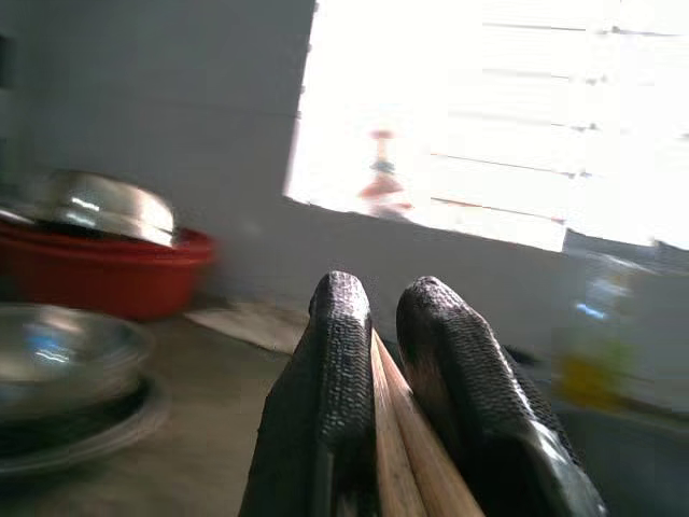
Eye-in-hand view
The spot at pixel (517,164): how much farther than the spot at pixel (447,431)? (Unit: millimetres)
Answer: 690
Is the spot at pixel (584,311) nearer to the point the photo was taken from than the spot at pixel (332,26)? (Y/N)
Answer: Y
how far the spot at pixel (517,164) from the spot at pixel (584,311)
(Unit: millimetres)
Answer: 298
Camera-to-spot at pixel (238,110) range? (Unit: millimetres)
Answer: 799
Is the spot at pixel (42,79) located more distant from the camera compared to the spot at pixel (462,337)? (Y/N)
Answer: Y
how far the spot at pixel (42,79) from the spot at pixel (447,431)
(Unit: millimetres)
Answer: 1082
